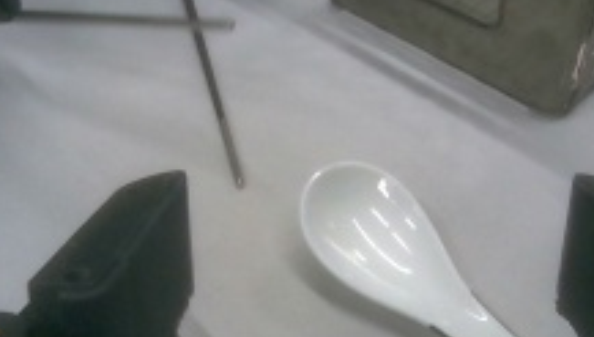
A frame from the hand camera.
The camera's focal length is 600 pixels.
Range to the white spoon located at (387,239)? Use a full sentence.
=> From where the picture was taken, the white spoon located at (387,239) is about 20.6 centimeters away.
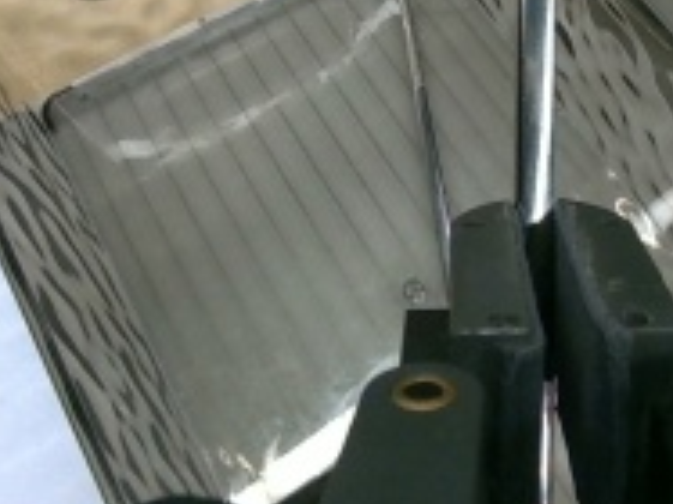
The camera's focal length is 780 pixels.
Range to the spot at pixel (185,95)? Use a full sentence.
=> From where the picture was taken, the spot at pixel (185,95) is about 27.5 centimeters away.
